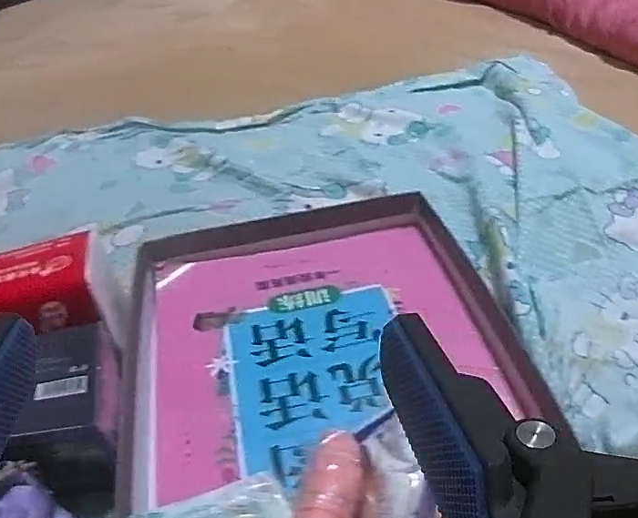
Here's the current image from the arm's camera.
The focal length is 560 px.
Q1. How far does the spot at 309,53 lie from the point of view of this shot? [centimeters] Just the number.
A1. 80.3

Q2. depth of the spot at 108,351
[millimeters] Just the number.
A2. 301

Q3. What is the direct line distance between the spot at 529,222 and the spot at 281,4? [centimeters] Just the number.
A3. 83.2

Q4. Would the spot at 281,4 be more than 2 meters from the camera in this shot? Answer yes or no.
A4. no

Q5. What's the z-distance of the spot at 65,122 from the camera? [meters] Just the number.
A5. 0.695

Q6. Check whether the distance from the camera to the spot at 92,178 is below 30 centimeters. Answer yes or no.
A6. no

